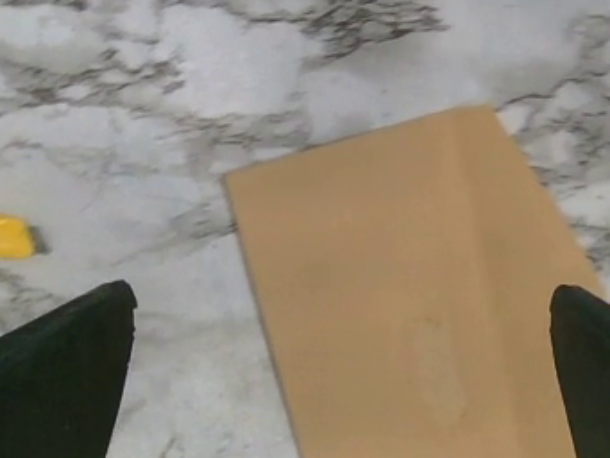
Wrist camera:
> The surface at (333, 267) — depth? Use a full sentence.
The range from the camera to the surface at (333, 267) is 0.294 m.
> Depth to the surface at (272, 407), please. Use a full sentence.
The distance between the camera and the surface at (272, 407) comes out to 0.290 m.
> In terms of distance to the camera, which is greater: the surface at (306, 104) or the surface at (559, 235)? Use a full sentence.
Of the pair the surface at (306, 104) and the surface at (559, 235), the one farther out is the surface at (559, 235).
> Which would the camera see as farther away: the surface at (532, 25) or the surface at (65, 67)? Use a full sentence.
Between the surface at (532, 25) and the surface at (65, 67), the one lying at greater depth is the surface at (532, 25).
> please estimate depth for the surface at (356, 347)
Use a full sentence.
From the lens, the surface at (356, 347) is about 0.302 m away.
